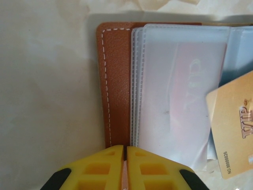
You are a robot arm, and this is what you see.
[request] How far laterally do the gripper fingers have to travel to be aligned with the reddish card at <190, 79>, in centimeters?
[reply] Right: 3.6 cm.
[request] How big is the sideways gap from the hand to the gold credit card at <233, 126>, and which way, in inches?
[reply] Right: 3.0 in.
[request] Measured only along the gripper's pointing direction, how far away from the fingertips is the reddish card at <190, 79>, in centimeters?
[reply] Approx. 1.4 cm.
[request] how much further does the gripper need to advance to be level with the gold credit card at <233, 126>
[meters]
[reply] Approx. 0.020 m.
